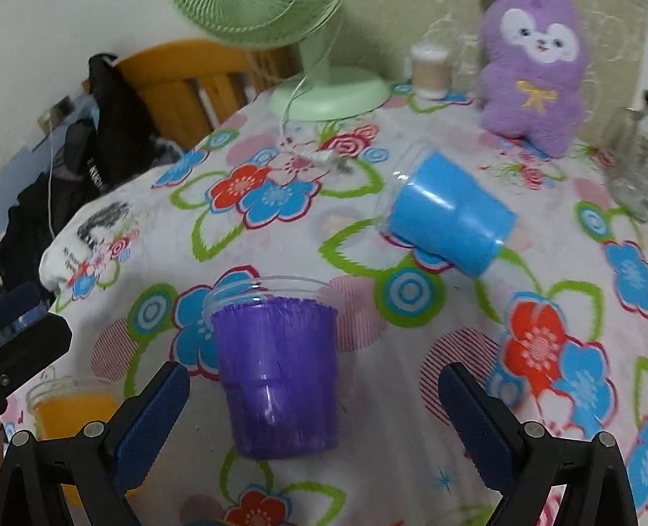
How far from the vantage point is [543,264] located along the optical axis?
0.630 ft

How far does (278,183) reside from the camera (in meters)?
0.286

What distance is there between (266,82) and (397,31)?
0.255 m

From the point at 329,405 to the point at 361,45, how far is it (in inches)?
19.14

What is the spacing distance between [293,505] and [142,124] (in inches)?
37.79

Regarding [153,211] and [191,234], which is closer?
[191,234]

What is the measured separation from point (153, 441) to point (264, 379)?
0.055 m

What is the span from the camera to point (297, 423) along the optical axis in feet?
0.380

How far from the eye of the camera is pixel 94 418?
0.127 meters

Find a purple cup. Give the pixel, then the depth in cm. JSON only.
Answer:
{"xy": [277, 375], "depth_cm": 11.9}

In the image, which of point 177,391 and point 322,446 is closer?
point 177,391

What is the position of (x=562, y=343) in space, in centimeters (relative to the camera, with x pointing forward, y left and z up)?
(15.5, -16.6, -5.2)

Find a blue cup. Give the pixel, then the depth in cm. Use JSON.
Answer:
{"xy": [446, 218], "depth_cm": 16.8}

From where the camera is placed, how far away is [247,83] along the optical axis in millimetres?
537

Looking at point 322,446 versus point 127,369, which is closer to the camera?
point 322,446

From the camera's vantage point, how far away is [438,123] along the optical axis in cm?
31.7

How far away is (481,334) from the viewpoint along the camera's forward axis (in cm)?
17.2

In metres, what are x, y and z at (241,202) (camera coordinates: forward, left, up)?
(0.278, 0.079, 0.059)

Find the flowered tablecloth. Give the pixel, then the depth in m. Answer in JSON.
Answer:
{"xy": [414, 361], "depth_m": 0.171}

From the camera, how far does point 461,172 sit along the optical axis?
17.1cm
